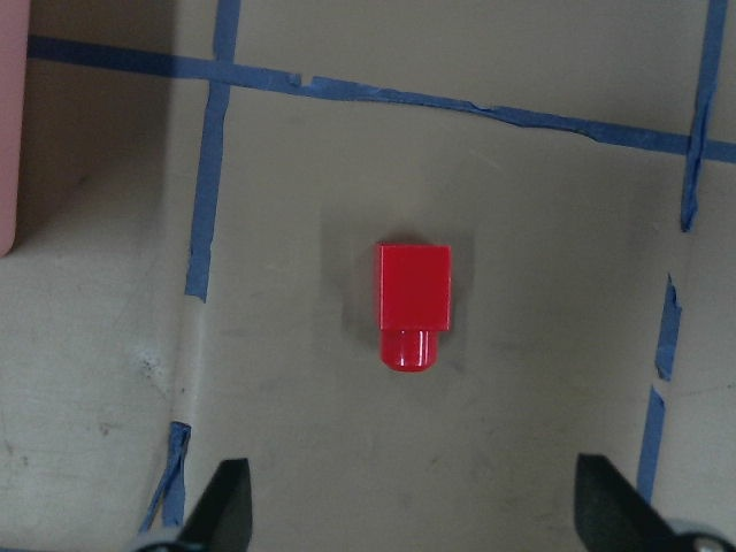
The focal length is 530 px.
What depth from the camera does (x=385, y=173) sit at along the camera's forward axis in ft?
0.83

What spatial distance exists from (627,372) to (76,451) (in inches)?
10.70

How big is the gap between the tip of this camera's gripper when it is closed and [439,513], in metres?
0.13

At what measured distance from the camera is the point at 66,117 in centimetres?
23.6

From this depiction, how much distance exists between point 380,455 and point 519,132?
0.561 feet

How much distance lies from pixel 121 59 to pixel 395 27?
0.12 metres

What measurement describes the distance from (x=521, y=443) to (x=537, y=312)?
6.7 centimetres

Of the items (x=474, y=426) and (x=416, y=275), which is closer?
(x=416, y=275)

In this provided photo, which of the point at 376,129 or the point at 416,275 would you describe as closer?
the point at 416,275

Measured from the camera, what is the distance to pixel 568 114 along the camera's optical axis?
257 mm

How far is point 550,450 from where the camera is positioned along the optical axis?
272mm

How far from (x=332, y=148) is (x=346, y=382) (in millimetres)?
111

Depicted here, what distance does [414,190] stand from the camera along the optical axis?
25.4 cm

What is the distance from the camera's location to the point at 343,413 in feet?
0.85

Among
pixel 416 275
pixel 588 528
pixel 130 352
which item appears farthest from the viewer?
pixel 130 352

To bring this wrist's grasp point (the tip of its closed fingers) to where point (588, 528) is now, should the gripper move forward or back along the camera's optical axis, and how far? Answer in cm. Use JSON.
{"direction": "back", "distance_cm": 2.4}

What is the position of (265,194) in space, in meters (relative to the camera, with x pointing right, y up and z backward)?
(-0.048, 0.039, -0.247)

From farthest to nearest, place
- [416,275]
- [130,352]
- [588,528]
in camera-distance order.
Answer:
[130,352] → [416,275] → [588,528]

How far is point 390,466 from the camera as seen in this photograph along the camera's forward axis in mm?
265

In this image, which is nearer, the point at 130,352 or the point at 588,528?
the point at 588,528

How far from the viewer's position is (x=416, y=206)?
0.835ft

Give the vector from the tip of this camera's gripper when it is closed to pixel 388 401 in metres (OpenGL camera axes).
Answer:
(-0.003, -0.003, -0.101)

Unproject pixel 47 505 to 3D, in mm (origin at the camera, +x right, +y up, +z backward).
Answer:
(-152, -108, -251)

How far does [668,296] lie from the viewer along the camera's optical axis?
0.27 meters

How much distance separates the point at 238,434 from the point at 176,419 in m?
0.03

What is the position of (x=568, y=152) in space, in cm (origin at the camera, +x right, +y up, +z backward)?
(9.7, 6.1, -25.9)

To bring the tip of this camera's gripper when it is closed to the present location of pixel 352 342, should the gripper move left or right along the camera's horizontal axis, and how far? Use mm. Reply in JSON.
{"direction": "left", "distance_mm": 20}
